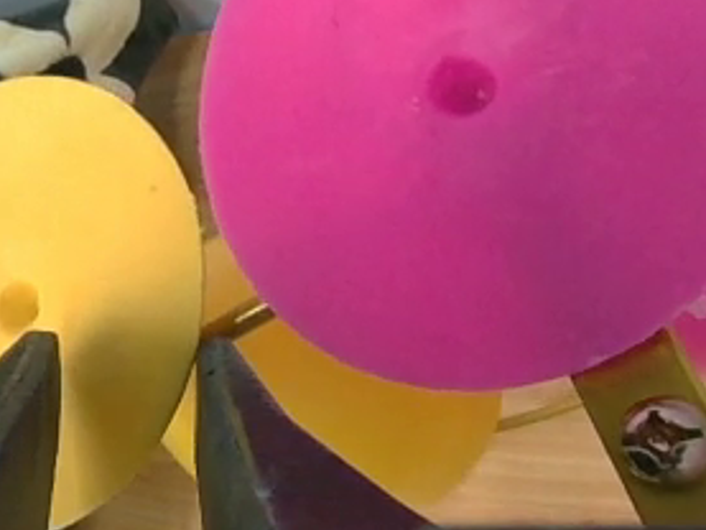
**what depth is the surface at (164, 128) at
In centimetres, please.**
The camera is 58.5 cm from the surface at (164, 128).

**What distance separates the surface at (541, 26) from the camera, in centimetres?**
I'd estimate 12.0 cm.

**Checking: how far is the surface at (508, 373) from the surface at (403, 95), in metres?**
Looks like 0.036 m.

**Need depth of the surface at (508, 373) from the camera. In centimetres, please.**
Somewhere near 11.3 cm.

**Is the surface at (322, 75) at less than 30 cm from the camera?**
Yes.

